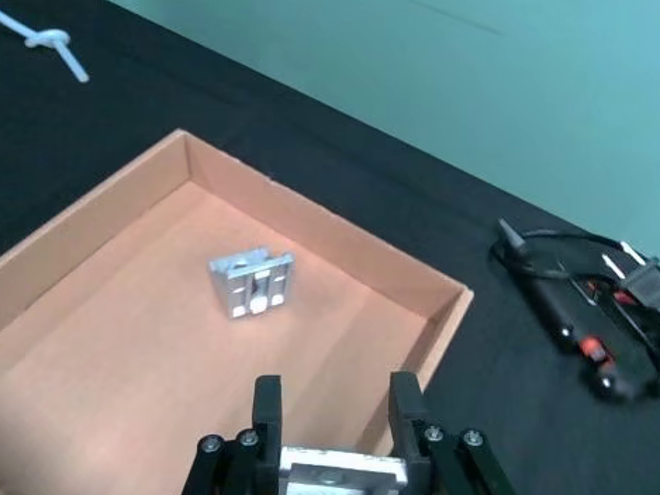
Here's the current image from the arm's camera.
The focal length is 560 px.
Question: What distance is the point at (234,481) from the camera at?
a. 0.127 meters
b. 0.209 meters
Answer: a

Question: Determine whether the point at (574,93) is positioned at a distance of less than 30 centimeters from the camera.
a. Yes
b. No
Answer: b

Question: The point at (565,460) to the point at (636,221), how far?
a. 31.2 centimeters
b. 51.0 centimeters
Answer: b

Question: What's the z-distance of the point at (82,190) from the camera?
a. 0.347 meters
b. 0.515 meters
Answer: a

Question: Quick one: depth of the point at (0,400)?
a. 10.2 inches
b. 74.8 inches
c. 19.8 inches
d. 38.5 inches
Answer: a

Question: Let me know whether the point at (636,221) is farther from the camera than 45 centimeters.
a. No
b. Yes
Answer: b

